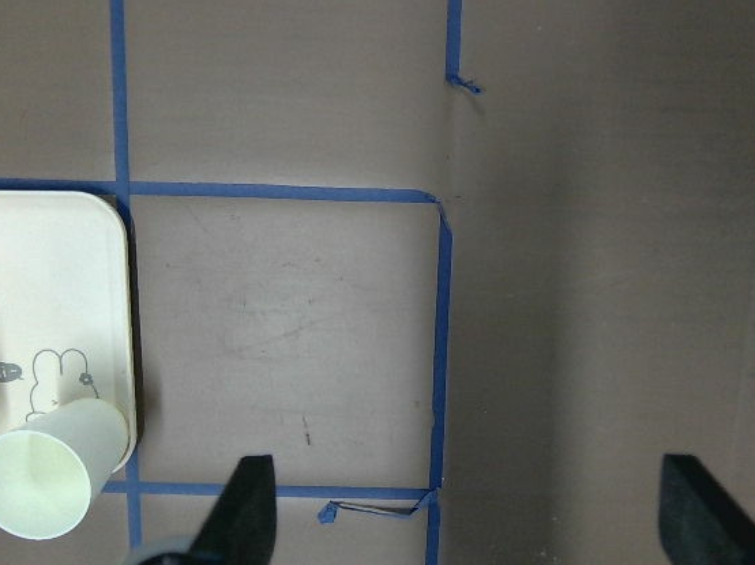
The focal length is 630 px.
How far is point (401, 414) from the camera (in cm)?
49.5
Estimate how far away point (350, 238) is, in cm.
47.4
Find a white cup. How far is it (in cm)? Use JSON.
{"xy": [49, 466], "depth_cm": 47.4}
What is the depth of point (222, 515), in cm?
11.8
